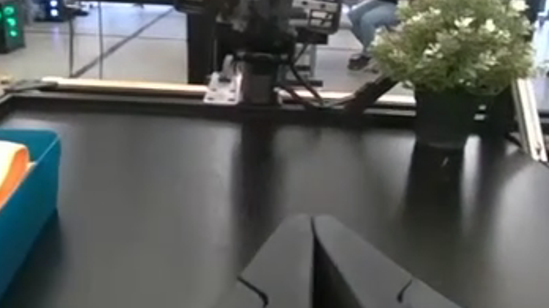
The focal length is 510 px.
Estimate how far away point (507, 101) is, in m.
0.716
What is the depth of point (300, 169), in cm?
57.5
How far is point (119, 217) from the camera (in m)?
0.462
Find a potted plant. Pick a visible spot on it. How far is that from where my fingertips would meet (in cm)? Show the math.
Where the fingertips would meet: at (311, 242), depth ≈ 11.0 cm
Potted plant: at (455, 52), depth ≈ 58.2 cm
Ahead = object depth - fingertip depth = 58.2 - 11.0 = 47.2 cm
Right of the fingertips ≈ 20.8 cm
Down from the fingertips ≈ -13.3 cm
Total distance = √(ahead² + right² + down²) = √(47.2² + 20.8² + (-13.3)²) = 53.3 cm
